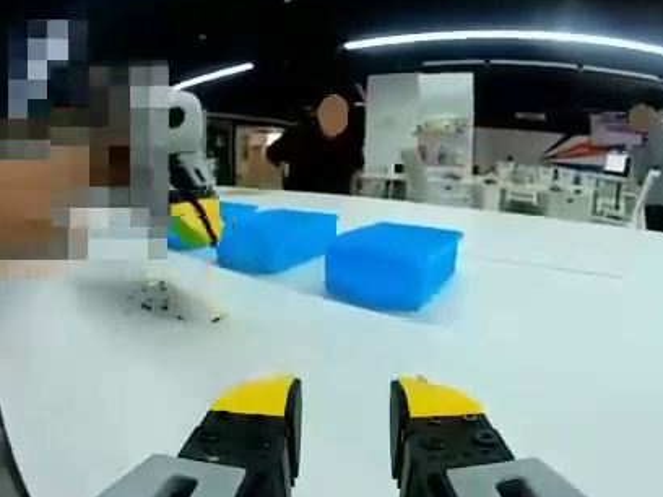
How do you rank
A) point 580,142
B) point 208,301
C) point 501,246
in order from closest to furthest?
1. point 208,301
2. point 501,246
3. point 580,142

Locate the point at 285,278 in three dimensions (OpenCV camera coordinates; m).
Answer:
(-0.055, 0.036, 0.408)

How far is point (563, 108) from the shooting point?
12.949 feet

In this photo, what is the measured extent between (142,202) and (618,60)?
5450mm

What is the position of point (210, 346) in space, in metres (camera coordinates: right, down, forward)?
(-0.095, 0.078, 0.250)

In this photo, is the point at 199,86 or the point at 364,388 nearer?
the point at 364,388

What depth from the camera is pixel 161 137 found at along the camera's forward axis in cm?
29.1

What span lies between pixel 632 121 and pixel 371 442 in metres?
3.337

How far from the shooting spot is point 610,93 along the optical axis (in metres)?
3.502

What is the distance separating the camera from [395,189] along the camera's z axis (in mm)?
4605

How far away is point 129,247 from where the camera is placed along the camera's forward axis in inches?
19.86

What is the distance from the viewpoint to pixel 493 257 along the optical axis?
50.6cm

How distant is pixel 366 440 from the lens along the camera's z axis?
6.38 inches

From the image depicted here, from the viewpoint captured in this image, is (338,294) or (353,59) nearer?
(338,294)

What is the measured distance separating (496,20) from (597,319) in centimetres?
370.6

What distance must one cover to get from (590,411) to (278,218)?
50.9 cm

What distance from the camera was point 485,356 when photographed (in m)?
0.237

